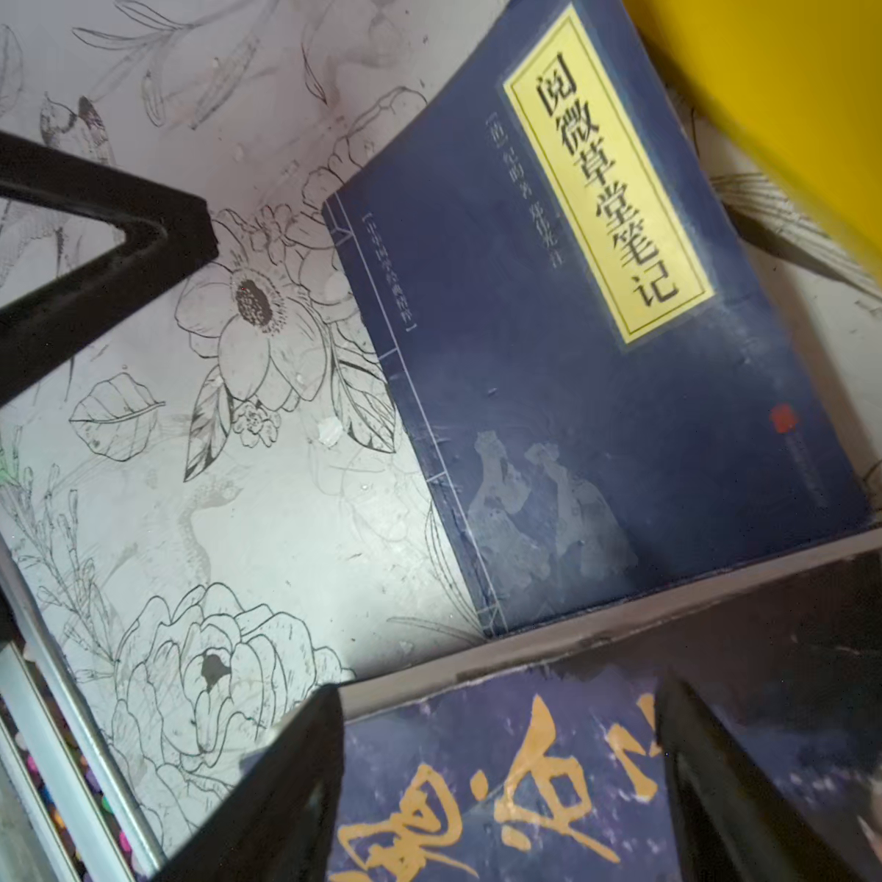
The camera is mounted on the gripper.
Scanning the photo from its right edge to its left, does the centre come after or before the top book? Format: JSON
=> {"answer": "after"}
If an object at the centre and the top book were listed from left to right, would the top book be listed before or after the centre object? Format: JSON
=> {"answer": "after"}
